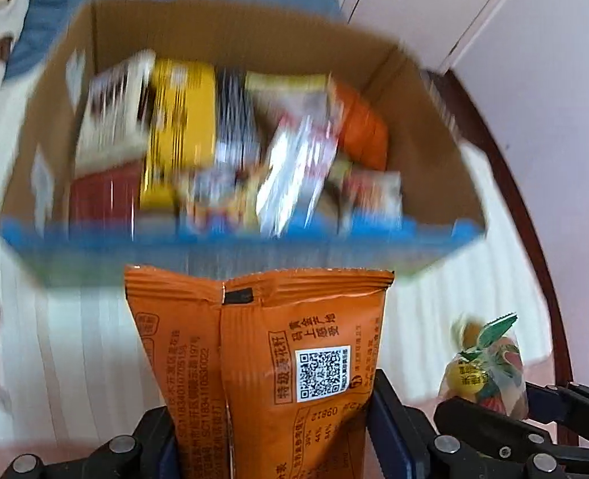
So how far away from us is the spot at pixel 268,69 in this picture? The camera sees the spot at pixel 268,69 at a depth of 357 millimetres.
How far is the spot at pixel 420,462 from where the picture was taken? In this image, the depth of the spot at pixel 420,462 is roughly 64 millimetres.
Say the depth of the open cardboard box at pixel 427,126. The open cardboard box at pixel 427,126 lies at roughly 308 millimetres from the camera.
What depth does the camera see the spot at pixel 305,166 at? The range from the camera to the spot at pixel 305,166 is 283 millimetres.
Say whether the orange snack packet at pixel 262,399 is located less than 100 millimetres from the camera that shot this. Yes.
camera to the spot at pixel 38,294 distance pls The range from the camera to the spot at pixel 38,294 is 197 millimetres.
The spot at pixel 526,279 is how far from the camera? The spot at pixel 526,279 is at a depth of 367 millimetres.
